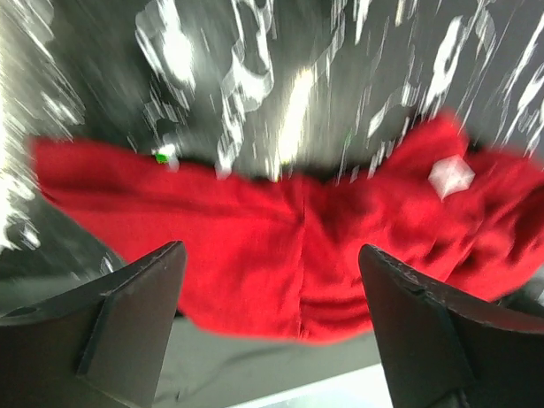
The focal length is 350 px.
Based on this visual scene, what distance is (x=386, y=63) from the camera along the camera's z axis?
0.240 m

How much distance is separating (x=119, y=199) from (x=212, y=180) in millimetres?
54

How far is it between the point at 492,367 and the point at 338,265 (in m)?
0.187

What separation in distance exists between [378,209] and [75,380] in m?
0.202

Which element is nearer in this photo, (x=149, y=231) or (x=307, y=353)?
(x=149, y=231)

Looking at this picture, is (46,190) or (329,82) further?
(329,82)

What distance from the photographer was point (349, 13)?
212mm

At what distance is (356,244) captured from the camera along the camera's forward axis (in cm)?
23.2

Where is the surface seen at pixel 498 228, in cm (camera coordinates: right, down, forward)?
(18.5, 2.0, 27.7)

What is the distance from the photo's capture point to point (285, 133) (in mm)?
229

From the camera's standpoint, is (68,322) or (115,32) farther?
(115,32)

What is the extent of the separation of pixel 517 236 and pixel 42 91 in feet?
1.139

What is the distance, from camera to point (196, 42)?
0.181 meters

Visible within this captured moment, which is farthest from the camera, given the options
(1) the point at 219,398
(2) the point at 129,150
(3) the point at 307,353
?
(3) the point at 307,353

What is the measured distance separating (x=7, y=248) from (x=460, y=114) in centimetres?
34.1

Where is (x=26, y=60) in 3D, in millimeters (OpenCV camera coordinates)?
(-110, -64, 154)

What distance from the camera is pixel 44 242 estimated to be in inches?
7.53

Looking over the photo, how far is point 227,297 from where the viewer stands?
0.243 metres

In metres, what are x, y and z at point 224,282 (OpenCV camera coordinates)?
(-0.033, 0.055, 0.239)

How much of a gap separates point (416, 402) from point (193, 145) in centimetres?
16.8

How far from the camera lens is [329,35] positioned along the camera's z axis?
8.36 inches

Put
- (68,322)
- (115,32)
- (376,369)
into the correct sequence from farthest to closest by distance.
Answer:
(376,369)
(115,32)
(68,322)

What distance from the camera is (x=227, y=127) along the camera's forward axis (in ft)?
0.687
